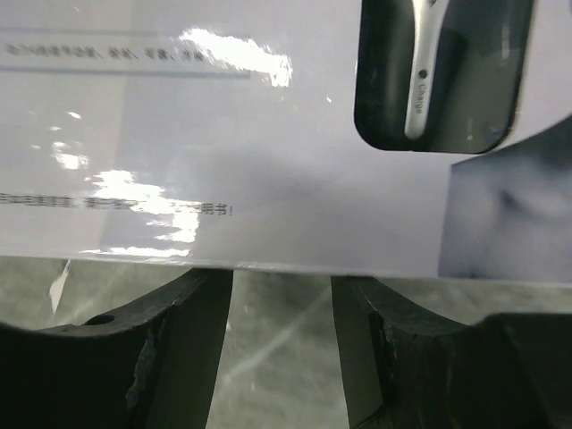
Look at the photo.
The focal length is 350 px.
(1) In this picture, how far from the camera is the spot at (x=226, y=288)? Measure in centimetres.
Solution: roughly 13.3 centimetres
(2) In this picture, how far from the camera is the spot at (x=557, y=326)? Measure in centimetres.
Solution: roughly 3.3 centimetres
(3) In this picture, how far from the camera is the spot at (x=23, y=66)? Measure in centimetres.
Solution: roughly 11.2 centimetres
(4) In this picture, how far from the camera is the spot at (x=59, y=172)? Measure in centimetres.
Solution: roughly 11.7 centimetres
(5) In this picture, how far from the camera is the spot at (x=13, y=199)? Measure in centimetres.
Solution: roughly 11.6 centimetres
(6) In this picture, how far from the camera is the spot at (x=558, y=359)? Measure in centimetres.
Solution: roughly 3.1 centimetres
